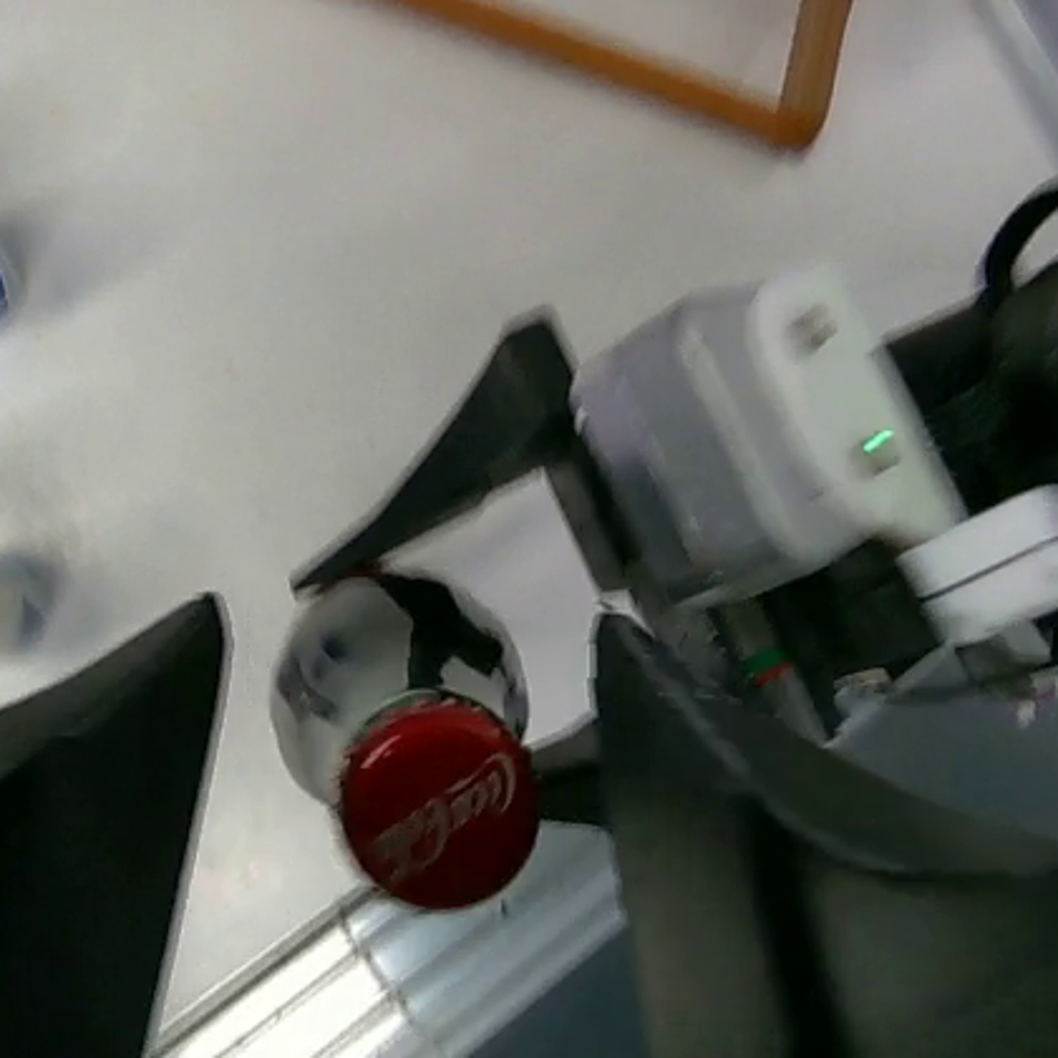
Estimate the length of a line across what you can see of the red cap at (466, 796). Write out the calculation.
True size ≈ 3.0 cm
Edges: (347, 837), (531, 775)
Size in pixels = √((531 − 347)² + (837 − 775)²) = 194 px
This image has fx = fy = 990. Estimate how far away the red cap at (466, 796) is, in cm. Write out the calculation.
Distance from the camera = focal length × true size / size in pixels = 990 × 3.0 / 194 = 15.3 cm
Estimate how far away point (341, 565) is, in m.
0.265
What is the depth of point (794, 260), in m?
0.560
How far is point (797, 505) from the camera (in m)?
0.132
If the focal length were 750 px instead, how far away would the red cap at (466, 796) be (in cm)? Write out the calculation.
Distance from the camera = focal length × true size / size in pixels = 750 × 3.0 / 194 = 11.6 cm
